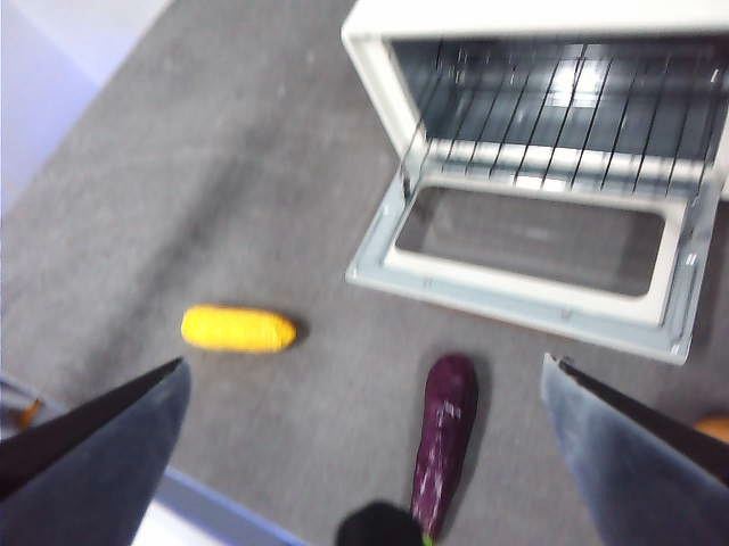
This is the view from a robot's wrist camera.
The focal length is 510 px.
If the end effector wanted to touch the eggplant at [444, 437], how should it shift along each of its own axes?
5.6 cm right; 19.1 cm down; 20.8 cm forward
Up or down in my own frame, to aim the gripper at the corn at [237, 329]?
down
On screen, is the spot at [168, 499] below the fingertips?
yes
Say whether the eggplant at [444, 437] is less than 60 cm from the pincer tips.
yes
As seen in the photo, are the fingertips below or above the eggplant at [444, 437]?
above
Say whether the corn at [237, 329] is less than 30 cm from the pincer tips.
no
